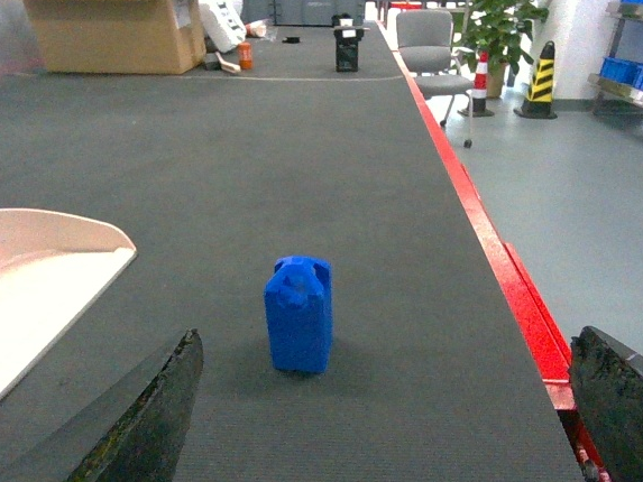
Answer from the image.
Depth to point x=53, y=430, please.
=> 33.0 centimetres.
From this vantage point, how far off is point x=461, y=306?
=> 44.0 centimetres.
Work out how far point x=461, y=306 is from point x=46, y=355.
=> 38.1 centimetres.
